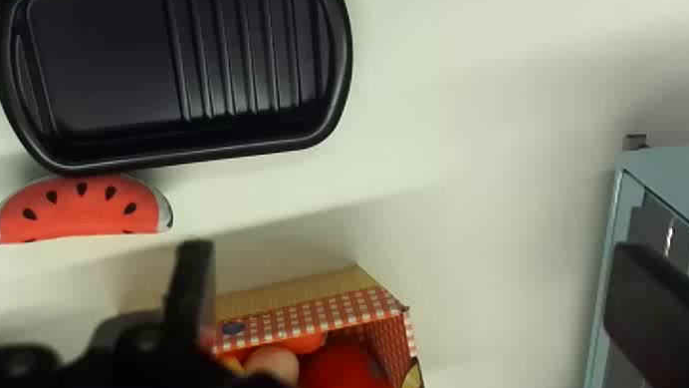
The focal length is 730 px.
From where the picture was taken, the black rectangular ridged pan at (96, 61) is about 532 mm away.
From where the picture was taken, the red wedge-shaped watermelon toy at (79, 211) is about 526 mm away.
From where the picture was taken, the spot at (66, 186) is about 530 mm away.
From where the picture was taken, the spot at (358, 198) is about 622 mm away.
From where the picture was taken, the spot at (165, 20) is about 527 mm away.
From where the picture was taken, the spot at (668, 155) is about 633 mm away.
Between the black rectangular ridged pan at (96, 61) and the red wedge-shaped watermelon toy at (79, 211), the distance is 114 mm.
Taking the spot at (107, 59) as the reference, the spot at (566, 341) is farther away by 191 mm.
